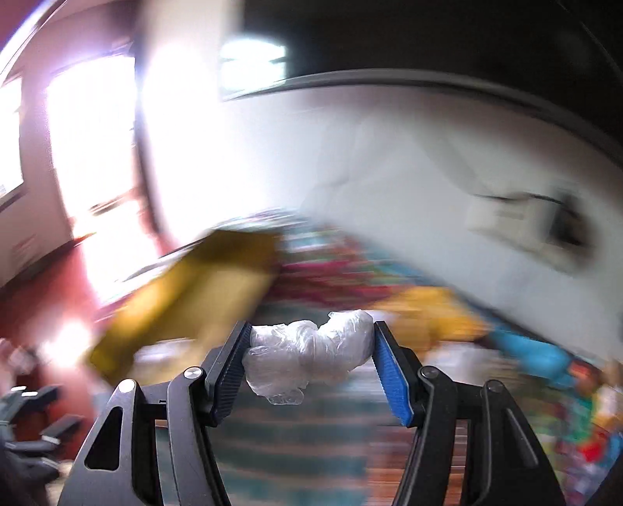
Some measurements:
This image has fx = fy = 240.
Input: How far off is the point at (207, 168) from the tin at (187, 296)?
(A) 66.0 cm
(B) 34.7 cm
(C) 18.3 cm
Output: (A)
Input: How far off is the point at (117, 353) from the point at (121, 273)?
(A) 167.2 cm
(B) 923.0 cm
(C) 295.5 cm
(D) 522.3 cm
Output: (A)
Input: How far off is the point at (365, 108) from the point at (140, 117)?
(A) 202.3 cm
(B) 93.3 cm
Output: (A)
